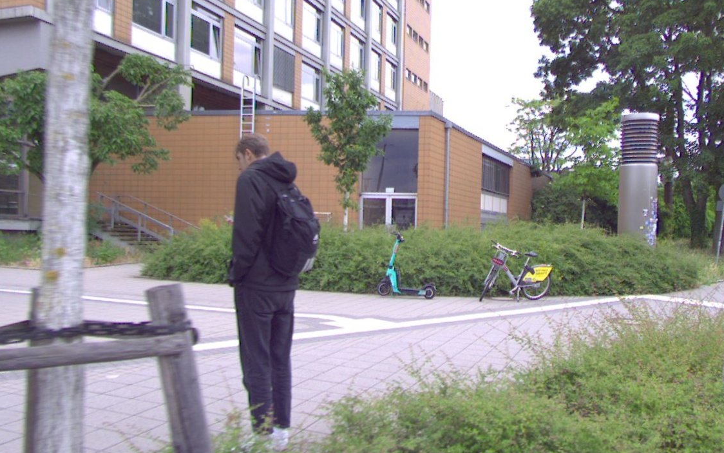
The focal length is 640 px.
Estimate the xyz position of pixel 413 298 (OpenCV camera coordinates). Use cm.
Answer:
(100, 131, 1202)

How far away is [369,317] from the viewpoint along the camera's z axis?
9.50m

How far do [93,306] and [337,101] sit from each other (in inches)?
303

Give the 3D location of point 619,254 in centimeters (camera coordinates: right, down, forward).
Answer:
(596, 63, 1442)

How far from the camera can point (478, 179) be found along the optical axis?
26324 millimetres

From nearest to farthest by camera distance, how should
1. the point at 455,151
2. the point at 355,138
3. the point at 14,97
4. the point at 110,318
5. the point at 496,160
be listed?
the point at 110,318 < the point at 355,138 < the point at 14,97 < the point at 455,151 < the point at 496,160

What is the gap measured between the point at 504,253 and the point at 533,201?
25.3 m

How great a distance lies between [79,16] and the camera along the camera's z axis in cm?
185

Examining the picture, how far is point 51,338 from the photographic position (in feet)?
23.7

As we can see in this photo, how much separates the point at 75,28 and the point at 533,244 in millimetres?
13005

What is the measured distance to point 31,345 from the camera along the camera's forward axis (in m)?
6.79

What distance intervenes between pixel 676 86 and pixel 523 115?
3708cm

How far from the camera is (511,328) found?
8642mm

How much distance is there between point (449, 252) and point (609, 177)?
8.76 meters

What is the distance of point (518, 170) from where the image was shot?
32981 millimetres

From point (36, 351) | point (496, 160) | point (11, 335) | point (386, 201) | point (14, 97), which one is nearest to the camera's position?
point (36, 351)

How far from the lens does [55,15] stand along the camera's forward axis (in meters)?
1.85

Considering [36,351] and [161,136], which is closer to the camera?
[36,351]

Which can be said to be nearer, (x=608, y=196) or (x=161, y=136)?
(x=608, y=196)

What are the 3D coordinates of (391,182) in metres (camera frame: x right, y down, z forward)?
(1.23, -1.68, 25.48)

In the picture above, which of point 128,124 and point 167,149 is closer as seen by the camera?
point 128,124

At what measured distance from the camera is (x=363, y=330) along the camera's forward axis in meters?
8.27

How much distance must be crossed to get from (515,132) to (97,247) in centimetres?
7029
